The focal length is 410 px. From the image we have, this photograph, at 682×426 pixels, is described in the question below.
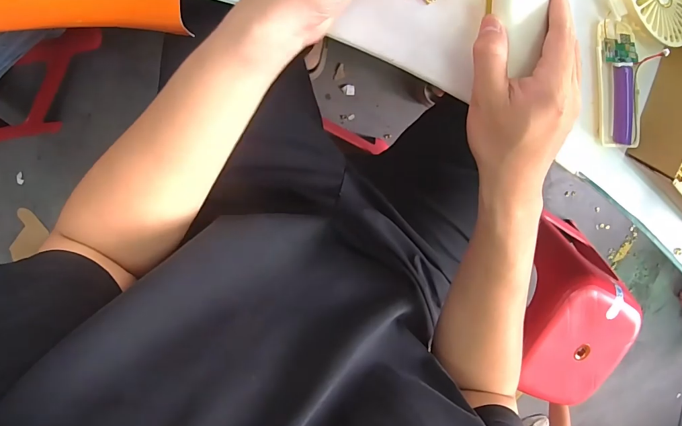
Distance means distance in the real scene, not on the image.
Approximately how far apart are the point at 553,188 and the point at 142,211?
114.4 centimetres

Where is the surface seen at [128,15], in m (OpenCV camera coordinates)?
(-0.160, -0.169, 0.276)

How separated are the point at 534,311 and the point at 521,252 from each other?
0.519m

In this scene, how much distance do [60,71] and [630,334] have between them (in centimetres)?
149.2

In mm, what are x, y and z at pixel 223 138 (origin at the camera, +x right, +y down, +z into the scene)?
(-81, -54, 281)

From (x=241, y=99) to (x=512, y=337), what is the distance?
1.017ft

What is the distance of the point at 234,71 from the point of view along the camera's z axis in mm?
225

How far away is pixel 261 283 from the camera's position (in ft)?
0.932

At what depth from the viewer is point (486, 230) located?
1.008 feet

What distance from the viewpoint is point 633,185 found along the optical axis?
1.055 feet

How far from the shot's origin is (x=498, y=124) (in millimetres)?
254

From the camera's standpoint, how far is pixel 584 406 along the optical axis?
138.1 centimetres

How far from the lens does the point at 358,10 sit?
28.4 centimetres

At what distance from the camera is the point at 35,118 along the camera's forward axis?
0.847m

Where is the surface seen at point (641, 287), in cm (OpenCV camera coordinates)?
(110.4, 20.2, 118.4)

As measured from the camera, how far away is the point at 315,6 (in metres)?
0.204
